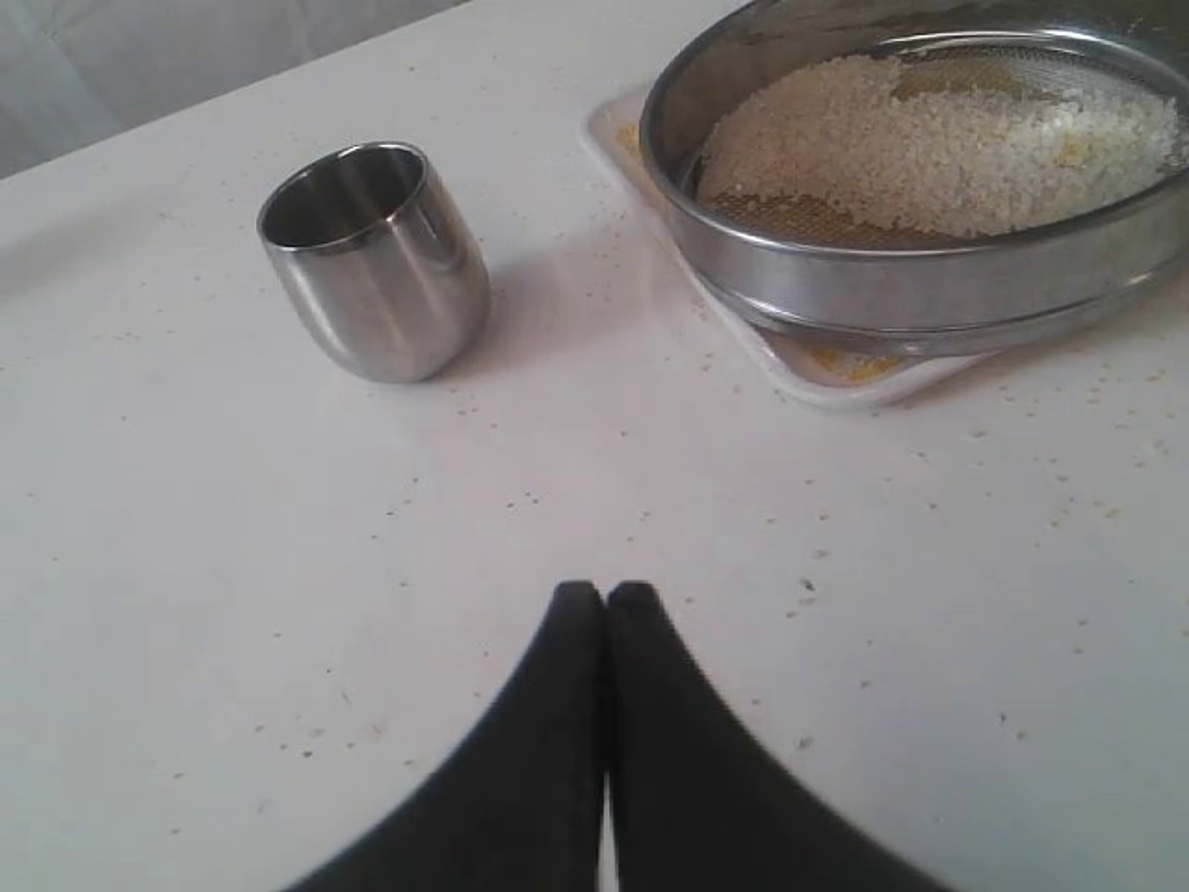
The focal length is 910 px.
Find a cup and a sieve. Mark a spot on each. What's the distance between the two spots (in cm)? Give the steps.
Cup: pixel (374, 251), depth ≈ 31.9 cm
Sieve: pixel (803, 270), depth ≈ 27.8 cm
Gap across the image ≈ 14.1 cm
Depth gap = 31.9 − 27.8 = 4.1 cm
Total distance = √(gap across the image² + depth gap²) = √(14.1² + 4.1²) = 14.7 cm
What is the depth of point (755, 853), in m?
0.063
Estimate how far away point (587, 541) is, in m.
0.294
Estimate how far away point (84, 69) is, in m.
0.722
